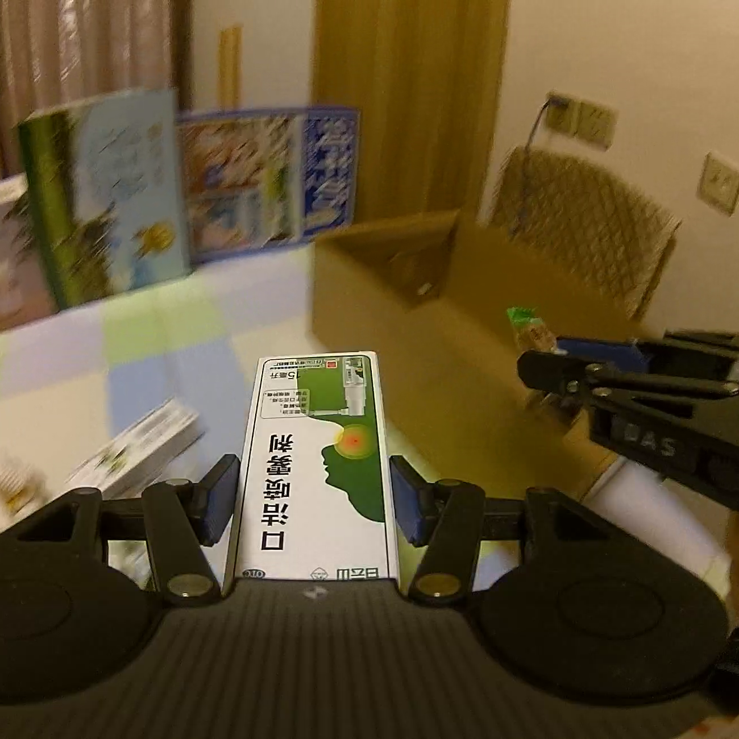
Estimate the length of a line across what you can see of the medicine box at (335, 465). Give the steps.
Actual size: about 5.1 cm
Opposite edges: (242, 469), (388, 464)
Apparent size = sqrt((388 - 242)^2 + (469 - 464)^2) = 146 px
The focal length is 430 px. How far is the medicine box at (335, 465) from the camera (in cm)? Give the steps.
Depth = focal length * actual size / apparent size = 430 * 5.1 / 146 = 15.0 cm
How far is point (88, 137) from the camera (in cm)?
39.7
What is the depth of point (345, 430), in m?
0.154
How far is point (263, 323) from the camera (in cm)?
51.4
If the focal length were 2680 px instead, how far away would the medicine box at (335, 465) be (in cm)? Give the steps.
Depth = focal length * actual size / apparent size = 2680 * 5.1 / 146 = 93.6 cm
